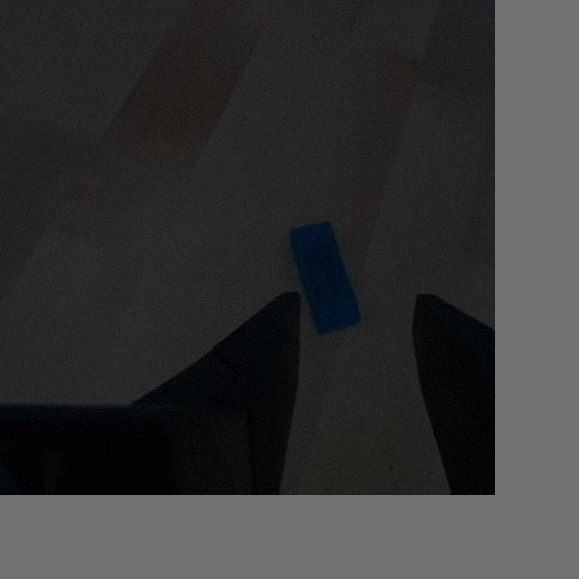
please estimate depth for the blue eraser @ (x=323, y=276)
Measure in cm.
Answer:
21.7 cm
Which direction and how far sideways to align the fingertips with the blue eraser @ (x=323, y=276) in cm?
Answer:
0.7 cm to the left
